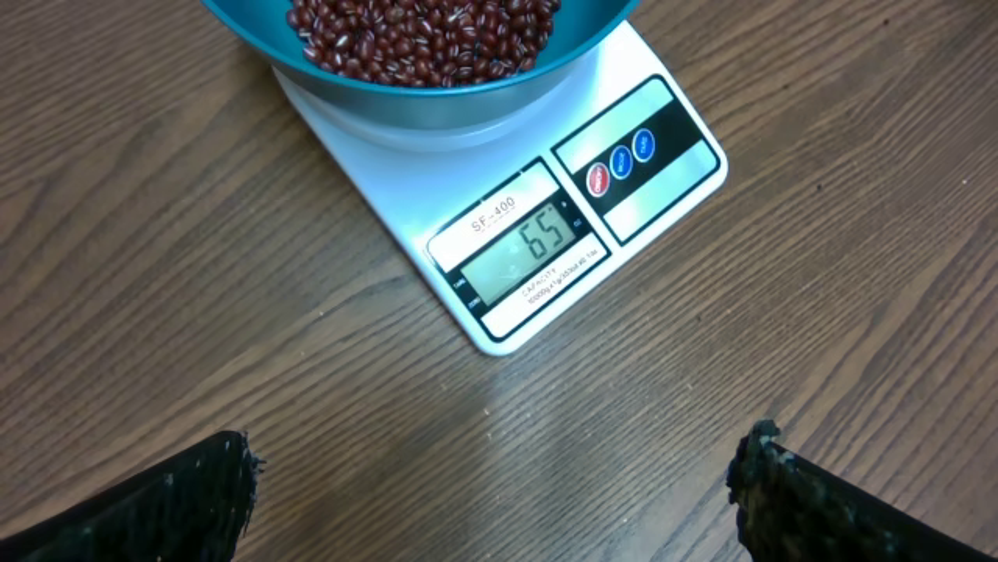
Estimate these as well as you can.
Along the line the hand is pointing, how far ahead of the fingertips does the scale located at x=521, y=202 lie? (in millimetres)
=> 148 millimetres
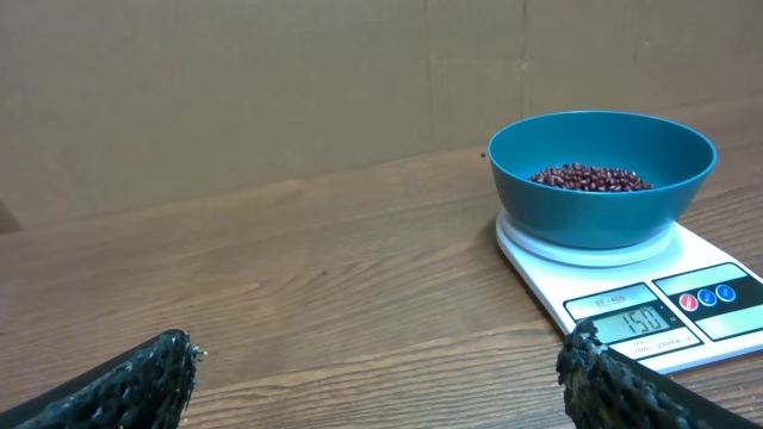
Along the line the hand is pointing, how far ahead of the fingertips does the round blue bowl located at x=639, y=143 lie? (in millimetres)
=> 283 millimetres
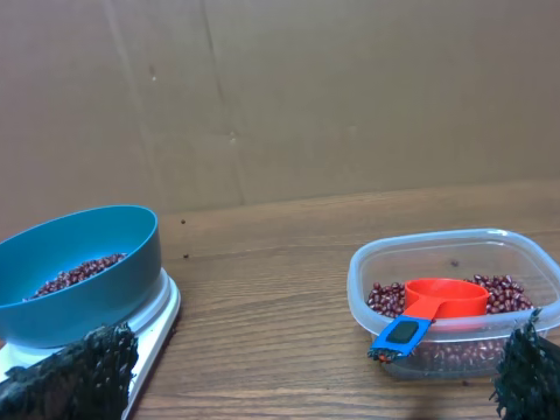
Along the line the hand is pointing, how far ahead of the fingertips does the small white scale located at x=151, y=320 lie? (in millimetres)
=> 204 millimetres
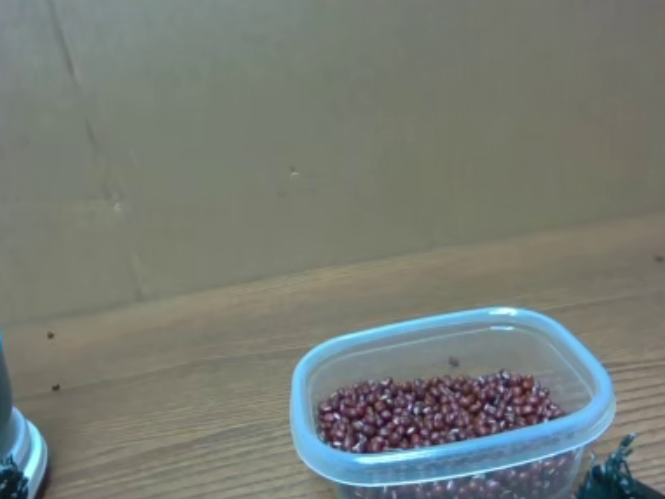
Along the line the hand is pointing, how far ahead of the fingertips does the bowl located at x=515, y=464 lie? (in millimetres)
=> 121 millimetres
